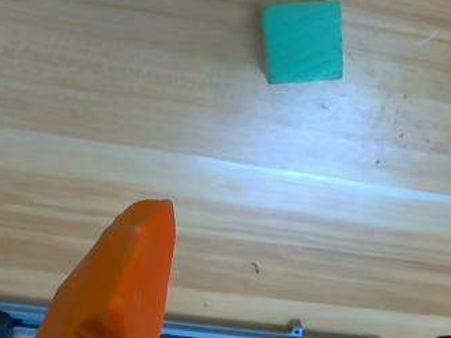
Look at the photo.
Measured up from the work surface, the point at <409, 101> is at 0.0 centimetres.
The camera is 32.8 centimetres above the work surface.
